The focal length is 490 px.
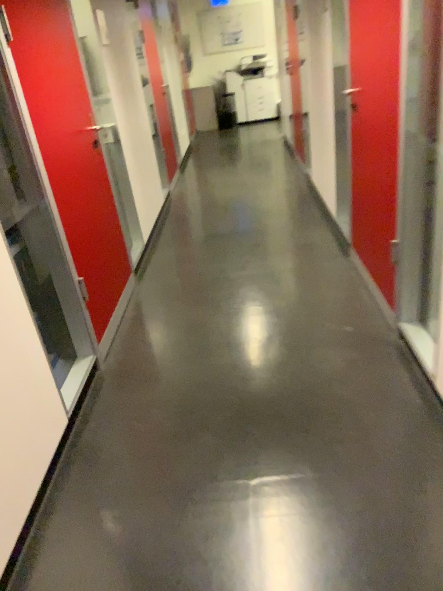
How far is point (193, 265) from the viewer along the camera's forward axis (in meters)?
3.52

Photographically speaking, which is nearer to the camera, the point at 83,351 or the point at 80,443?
the point at 80,443

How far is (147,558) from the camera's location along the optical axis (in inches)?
59.3

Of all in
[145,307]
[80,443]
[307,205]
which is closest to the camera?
[80,443]

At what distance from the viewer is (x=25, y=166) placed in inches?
78.4

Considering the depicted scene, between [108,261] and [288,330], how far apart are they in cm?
106

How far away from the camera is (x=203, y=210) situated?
4.66 metres

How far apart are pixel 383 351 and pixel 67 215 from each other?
1593mm

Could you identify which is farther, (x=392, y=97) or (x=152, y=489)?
(x=392, y=97)

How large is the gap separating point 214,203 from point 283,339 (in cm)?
259

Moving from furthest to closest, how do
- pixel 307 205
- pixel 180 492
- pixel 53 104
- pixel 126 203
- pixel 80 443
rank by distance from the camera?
pixel 307 205, pixel 126 203, pixel 53 104, pixel 80 443, pixel 180 492

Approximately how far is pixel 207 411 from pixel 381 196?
1.38 meters

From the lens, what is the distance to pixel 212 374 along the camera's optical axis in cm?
233

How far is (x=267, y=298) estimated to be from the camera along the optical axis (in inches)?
115

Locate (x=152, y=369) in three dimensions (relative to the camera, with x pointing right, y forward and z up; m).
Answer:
(-0.34, 2.43, -0.40)

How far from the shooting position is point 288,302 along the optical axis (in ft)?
9.33

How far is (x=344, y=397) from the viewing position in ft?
6.72

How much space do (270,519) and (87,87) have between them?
235 cm

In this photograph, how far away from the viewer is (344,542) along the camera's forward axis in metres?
1.46

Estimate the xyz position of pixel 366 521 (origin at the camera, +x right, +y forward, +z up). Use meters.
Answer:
(0.46, 1.51, -0.72)

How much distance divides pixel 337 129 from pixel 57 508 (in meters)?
3.02

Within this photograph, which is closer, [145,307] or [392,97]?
[392,97]

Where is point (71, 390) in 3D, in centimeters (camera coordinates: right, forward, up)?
(-64, 210, -44)
